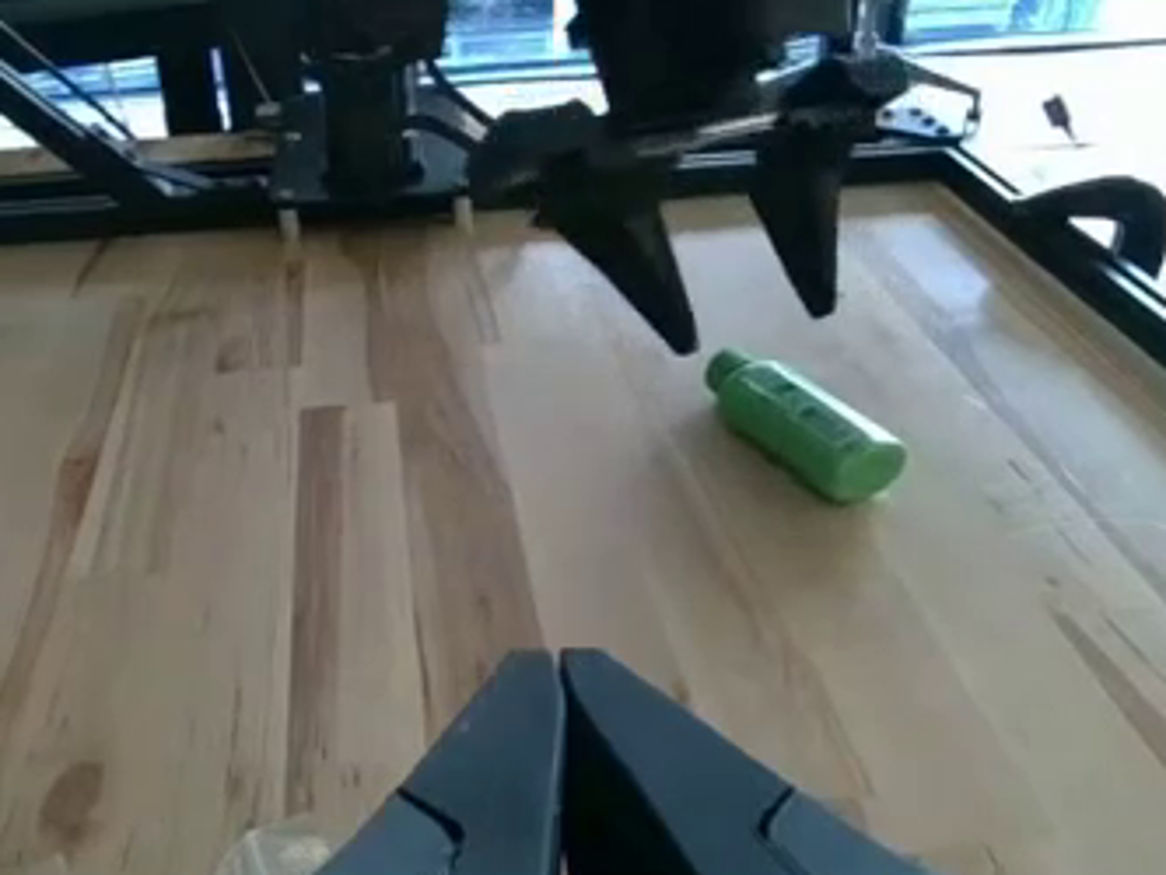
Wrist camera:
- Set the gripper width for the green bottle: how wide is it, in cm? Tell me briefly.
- I'd put it at 3.5 centimetres.
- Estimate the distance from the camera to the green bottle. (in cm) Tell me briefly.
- It's roughly 45.7 centimetres from the lens.
